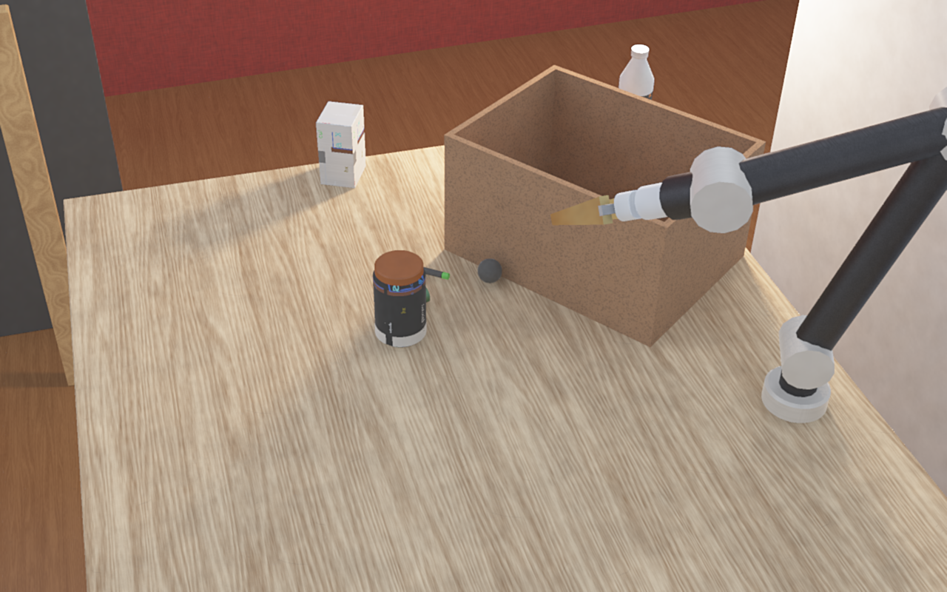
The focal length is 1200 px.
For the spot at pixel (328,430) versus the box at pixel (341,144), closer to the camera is the spot at pixel (328,430).
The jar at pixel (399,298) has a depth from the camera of 1.7 m.
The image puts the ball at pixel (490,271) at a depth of 1.9 m.
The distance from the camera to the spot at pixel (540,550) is 1.5 m.
